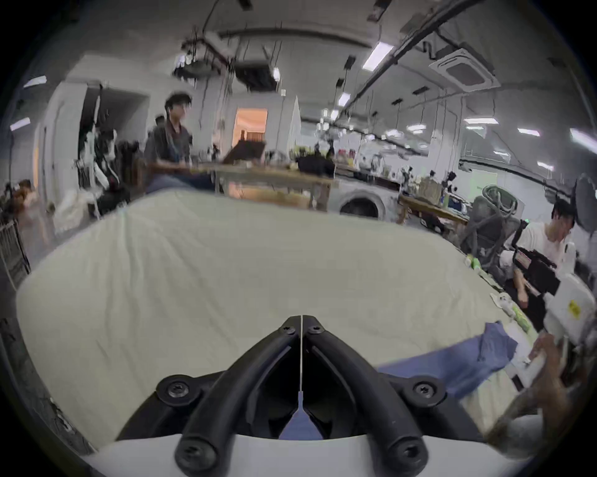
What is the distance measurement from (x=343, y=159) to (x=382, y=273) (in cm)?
119.3

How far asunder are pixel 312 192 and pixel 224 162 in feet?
2.221

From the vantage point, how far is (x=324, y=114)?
644.4 centimetres

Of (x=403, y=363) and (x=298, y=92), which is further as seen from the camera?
(x=298, y=92)

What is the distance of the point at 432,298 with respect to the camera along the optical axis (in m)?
0.403

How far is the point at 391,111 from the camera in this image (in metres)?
6.178

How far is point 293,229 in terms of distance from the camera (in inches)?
26.58

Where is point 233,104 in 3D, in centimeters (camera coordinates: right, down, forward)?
(-224.1, -459.3, 462.4)

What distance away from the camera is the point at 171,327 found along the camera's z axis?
0.714ft

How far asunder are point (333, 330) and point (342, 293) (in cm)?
11.2

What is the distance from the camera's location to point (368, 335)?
285 mm

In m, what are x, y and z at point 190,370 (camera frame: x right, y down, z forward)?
(-0.150, 0.182, 0.171)

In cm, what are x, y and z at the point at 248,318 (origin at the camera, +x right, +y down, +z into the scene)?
(-8.7, 13.8, 28.1)

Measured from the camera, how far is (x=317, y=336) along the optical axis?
0.269ft

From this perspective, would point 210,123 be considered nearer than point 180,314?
No

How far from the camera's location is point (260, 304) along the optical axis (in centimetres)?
31.5

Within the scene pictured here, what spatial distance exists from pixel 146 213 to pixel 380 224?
1.182 metres

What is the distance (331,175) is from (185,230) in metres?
1.062

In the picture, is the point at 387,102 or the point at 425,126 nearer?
the point at 425,126

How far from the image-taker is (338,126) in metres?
6.718

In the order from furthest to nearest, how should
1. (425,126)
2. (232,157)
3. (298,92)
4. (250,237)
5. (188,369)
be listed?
1. (298,92)
2. (425,126)
3. (232,157)
4. (250,237)
5. (188,369)

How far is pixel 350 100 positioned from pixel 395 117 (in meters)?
2.607

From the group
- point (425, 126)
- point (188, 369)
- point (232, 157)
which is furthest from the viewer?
point (425, 126)
